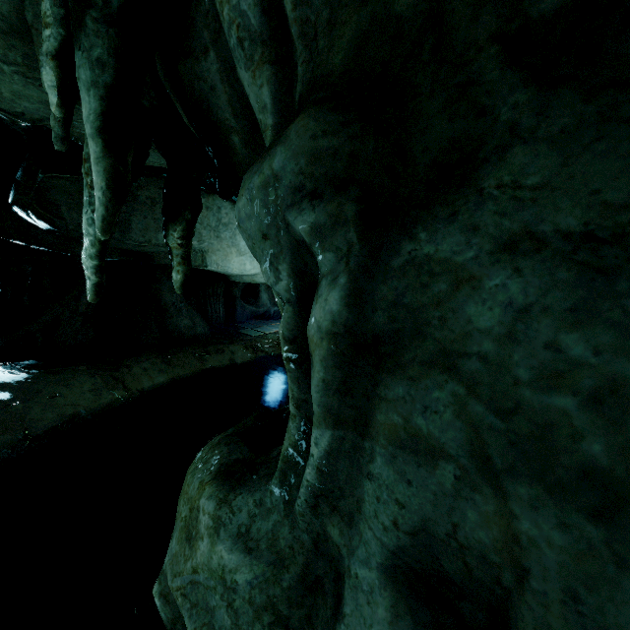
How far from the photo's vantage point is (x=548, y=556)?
24.2 inches

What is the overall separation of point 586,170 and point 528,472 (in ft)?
2.19

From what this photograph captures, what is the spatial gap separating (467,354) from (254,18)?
5.07 ft

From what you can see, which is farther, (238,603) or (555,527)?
(238,603)

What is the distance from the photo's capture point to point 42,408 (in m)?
5.41

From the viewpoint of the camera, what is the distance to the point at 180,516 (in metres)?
1.73

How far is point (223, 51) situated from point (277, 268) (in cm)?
121

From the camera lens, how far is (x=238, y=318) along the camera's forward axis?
1338 cm

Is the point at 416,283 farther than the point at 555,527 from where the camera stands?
Yes

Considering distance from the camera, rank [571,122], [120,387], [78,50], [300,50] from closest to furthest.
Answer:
1. [571,122]
2. [300,50]
3. [78,50]
4. [120,387]

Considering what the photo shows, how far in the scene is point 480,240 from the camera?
795mm

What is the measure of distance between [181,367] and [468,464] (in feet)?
27.5

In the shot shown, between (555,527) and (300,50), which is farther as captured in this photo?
(300,50)

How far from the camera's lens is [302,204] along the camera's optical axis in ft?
3.39

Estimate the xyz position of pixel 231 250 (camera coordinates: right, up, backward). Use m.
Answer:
(-1.89, 1.46, -7.14)

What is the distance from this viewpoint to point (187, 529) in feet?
5.39

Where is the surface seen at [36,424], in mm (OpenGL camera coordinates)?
(-4521, -1784, -5121)

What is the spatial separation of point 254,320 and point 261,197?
13.9 metres

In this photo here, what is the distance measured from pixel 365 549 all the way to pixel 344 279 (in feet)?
2.88

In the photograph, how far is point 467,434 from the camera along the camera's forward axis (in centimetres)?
76

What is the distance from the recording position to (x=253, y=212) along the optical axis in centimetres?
124

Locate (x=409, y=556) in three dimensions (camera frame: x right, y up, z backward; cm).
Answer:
(28, -71, -92)

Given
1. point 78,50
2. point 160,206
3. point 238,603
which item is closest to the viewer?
point 238,603
